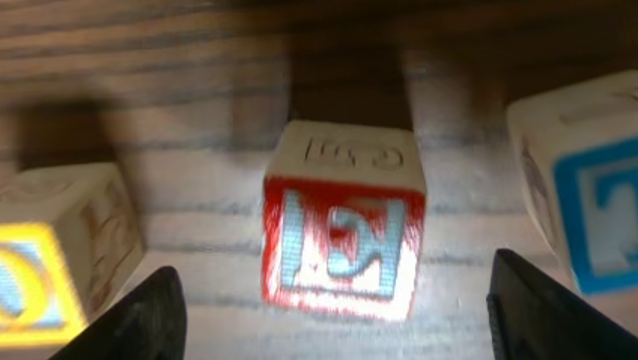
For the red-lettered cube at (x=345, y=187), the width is 0.028 meters.
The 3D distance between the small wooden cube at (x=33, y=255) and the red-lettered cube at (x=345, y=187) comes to 0.065 meters.
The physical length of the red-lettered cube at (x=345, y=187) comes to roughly 0.040 meters.
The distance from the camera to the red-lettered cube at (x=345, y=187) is 0.087 meters.
